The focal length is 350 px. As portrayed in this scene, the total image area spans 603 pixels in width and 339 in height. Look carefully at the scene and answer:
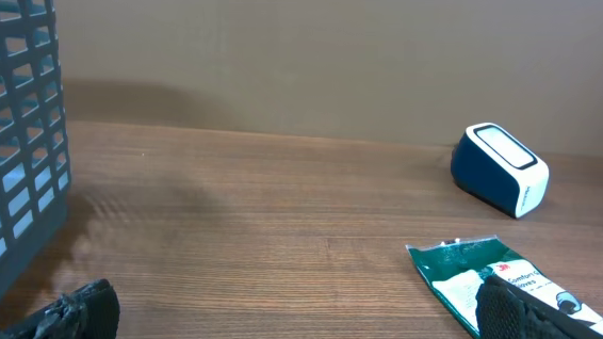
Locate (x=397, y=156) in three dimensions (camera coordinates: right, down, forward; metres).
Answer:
(0.166, -0.023, 0.599)

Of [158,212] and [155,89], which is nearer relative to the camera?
[158,212]

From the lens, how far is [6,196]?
0.255 m

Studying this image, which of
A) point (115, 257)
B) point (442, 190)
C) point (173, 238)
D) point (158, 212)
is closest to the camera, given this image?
point (115, 257)

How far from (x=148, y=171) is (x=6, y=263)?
0.701ft

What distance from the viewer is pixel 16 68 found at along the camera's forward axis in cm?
26.1

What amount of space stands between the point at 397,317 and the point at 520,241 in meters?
0.221

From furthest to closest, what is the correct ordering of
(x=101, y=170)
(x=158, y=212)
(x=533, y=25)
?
1. (x=533, y=25)
2. (x=101, y=170)
3. (x=158, y=212)

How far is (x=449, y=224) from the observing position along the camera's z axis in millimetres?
435

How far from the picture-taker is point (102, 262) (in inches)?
12.51

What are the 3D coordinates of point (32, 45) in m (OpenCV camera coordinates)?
(-0.210, -0.097, 0.267)

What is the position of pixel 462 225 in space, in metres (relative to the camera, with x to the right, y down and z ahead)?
(0.204, 0.071, 0.436)

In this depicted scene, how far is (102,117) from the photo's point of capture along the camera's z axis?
1.965 ft

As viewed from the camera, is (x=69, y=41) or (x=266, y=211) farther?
(x=69, y=41)

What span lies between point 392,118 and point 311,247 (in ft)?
1.153

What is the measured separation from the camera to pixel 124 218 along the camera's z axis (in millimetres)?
377

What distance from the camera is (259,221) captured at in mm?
400

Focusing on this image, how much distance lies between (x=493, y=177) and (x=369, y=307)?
278 mm

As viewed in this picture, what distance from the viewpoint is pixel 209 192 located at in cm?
44.1

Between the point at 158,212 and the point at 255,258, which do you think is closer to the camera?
the point at 255,258

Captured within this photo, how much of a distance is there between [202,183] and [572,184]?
1.947 feet

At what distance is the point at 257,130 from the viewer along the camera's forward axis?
629 millimetres

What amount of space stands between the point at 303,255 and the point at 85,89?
478 millimetres
